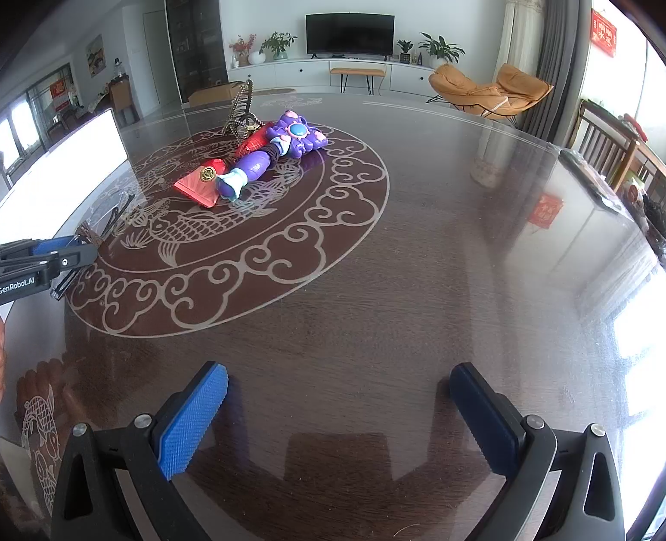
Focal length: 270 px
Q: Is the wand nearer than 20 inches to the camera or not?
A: Yes.
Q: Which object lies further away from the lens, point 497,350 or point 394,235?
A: point 394,235
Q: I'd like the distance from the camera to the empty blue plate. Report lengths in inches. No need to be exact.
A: No empty blue plate visible.
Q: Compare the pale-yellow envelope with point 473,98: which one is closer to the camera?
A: Not visible.
